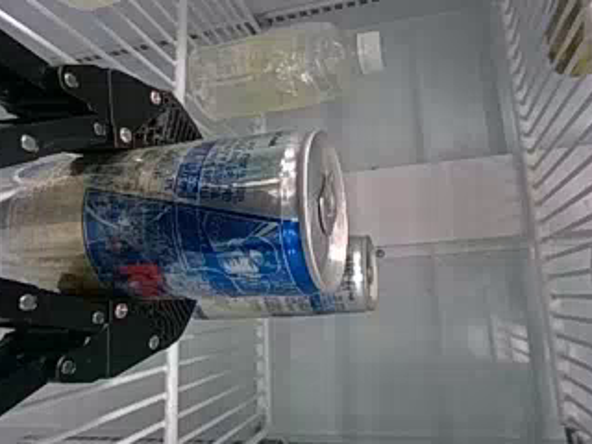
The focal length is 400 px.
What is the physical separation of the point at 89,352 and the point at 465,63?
0.45 meters

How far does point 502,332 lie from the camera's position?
1.236 feet

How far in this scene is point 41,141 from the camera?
0.355 ft

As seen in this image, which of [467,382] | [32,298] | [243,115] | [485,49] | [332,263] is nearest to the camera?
[32,298]

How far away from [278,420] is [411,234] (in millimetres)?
242

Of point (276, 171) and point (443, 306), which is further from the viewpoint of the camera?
point (443, 306)

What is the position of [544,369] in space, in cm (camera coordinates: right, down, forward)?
(23.6, 14.0, 35.9)

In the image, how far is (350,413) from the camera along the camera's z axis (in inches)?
16.10

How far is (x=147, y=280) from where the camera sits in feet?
0.43

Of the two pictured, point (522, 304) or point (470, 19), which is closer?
point (522, 304)

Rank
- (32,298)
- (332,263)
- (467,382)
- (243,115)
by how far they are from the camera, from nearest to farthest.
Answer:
1. (32,298)
2. (332,263)
3. (243,115)
4. (467,382)

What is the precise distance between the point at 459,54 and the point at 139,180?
0.42 m

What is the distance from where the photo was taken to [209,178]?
120 mm

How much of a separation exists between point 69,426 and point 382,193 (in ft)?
1.48

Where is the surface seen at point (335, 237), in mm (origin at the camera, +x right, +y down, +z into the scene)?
(14, 5, 134)

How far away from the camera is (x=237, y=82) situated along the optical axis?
32.2 cm

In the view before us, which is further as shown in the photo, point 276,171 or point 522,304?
point 522,304

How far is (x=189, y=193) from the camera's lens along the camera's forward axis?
0.393 feet

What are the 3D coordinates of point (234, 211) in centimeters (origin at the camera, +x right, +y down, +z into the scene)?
(-1.7, -0.3, 11.3)

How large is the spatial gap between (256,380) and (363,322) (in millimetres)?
126

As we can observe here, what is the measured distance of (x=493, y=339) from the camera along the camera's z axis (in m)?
0.38

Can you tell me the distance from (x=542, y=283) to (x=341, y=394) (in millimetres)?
227

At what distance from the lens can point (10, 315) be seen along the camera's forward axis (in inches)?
3.63
